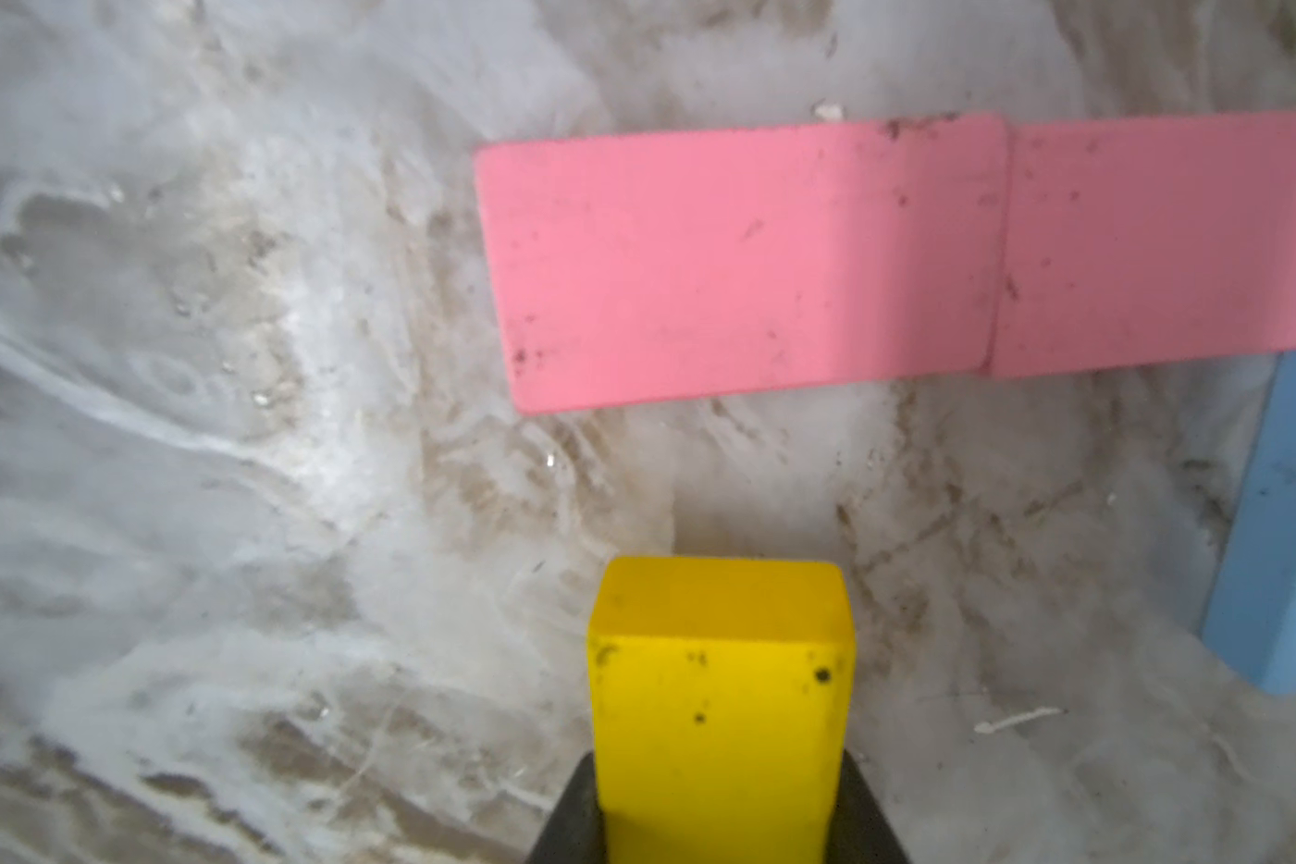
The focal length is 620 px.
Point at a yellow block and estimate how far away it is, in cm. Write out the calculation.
Pixel: (720, 640)
Endpoints: (596, 760), (838, 769)
Size in pixels = √((838 - 596)² + (769 - 760)²) = 242 px
True size ≈ 3.0 cm
Depth = focal length × true size / size in pixels = 620 × 3.0 / 242 = 7.7 cm
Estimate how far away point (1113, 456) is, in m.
0.106
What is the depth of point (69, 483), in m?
0.084
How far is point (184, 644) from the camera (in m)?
0.094
